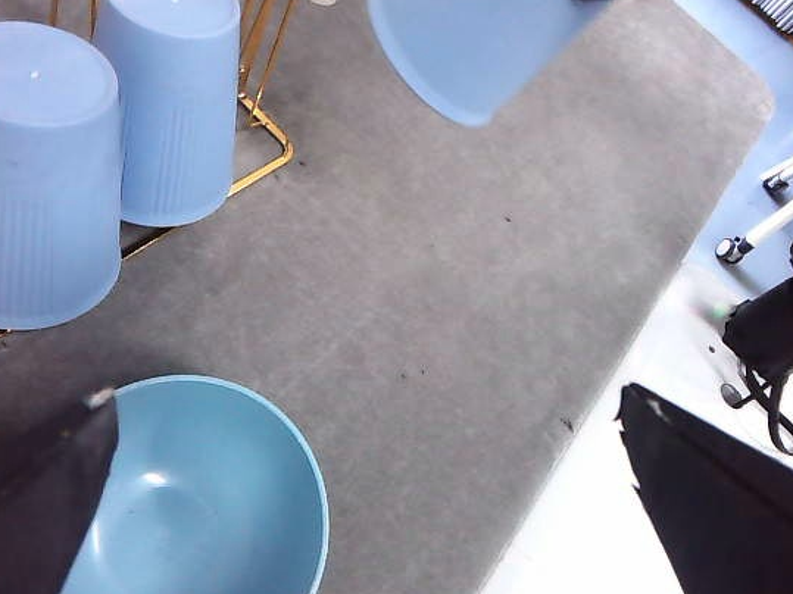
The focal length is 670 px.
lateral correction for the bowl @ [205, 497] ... left 78 mm
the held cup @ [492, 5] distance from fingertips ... 95 mm
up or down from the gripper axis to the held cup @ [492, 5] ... up
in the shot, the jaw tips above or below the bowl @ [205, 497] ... above
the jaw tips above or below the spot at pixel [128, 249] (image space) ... below
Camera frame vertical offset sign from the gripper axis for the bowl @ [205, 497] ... down
